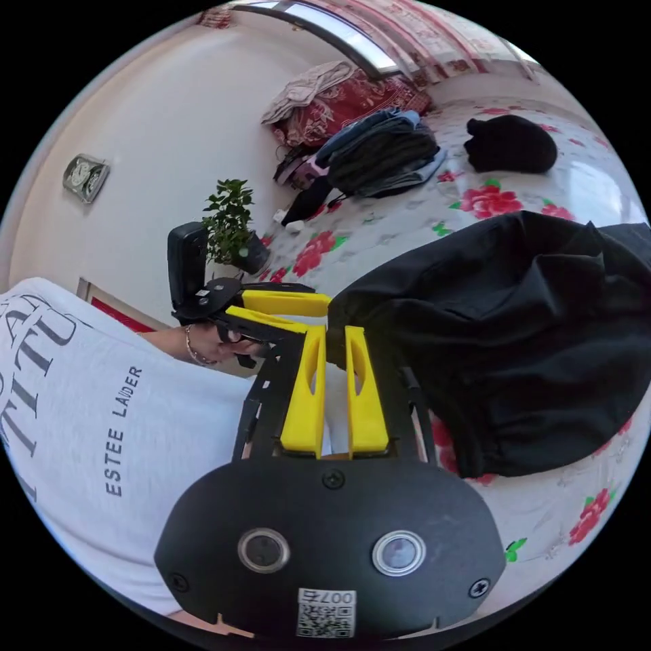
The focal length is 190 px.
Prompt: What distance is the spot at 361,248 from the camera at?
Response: 528 mm, roughly.

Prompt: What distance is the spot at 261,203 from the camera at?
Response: 1290 mm, roughly.

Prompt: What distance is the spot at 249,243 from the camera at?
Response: 925 mm, roughly.

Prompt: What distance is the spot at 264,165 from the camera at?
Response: 1119 mm, roughly.

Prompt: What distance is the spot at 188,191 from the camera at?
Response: 940 mm, roughly.

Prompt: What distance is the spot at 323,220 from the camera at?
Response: 832 mm, roughly.

